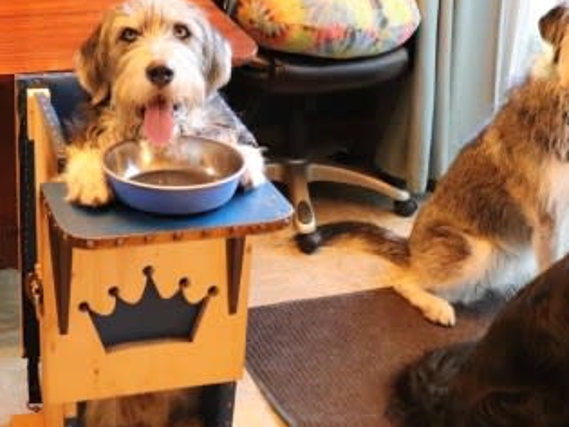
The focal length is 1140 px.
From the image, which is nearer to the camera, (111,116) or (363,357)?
(111,116)

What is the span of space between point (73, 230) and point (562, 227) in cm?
166

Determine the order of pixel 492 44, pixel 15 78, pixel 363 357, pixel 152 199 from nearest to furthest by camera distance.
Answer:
pixel 152 199
pixel 15 78
pixel 363 357
pixel 492 44

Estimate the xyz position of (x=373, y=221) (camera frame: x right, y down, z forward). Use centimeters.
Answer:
(30, 3, 389)

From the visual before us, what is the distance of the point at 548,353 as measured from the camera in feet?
7.72

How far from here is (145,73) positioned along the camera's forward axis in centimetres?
209

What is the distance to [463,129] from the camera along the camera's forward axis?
3.94 metres

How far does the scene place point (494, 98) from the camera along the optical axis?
3920 millimetres

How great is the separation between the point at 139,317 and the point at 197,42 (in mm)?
538

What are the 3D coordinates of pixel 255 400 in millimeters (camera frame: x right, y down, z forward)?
(-73, 470, 2862)

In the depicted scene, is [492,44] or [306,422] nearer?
[306,422]

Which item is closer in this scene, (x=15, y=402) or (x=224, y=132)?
(x=224, y=132)

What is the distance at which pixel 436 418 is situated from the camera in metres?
2.70

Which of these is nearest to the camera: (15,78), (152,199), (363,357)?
(152,199)

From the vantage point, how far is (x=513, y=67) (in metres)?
3.92

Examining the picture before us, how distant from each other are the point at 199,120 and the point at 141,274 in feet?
1.09

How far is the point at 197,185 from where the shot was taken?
6.49ft

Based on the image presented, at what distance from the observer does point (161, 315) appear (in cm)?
217

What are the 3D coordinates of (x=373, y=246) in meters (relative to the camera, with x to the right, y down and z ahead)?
(0.27, 0.10, 3.57)

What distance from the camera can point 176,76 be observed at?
210 centimetres

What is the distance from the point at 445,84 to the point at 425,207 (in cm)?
53

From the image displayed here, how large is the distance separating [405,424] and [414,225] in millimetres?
821

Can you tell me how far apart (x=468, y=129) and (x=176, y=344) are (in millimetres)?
2013
